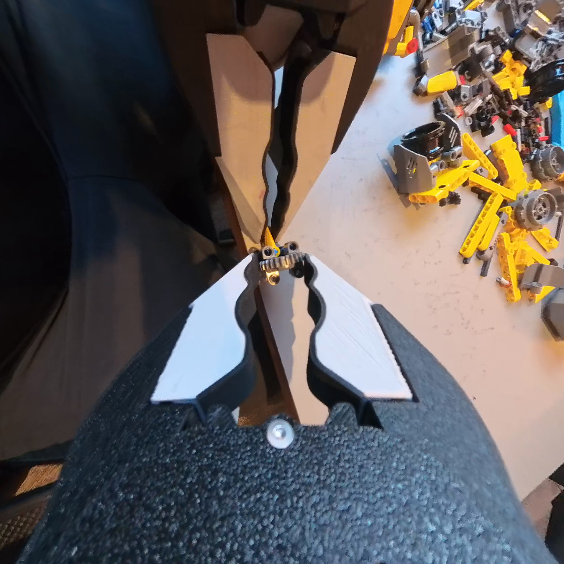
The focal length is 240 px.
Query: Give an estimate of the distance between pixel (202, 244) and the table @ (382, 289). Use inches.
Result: 7.5 inches
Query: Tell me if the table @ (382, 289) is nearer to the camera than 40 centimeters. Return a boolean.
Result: true
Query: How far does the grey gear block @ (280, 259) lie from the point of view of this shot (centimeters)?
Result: 13.5 centimeters
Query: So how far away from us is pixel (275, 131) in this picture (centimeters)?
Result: 15.1 centimeters
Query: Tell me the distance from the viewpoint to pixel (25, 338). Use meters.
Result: 0.187 meters
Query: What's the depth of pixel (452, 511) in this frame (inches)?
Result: 1.6 inches
